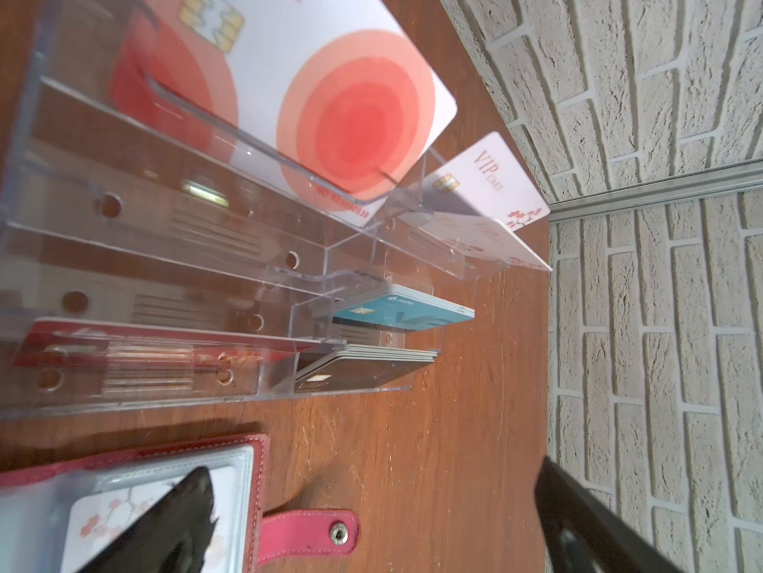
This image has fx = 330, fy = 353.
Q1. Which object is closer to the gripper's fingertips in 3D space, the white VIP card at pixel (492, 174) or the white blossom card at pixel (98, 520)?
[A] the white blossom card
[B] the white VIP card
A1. [A]

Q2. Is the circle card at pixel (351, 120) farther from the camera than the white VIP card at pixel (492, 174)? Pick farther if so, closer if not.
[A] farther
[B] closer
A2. [B]

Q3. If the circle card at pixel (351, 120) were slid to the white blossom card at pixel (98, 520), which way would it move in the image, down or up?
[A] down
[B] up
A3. [A]

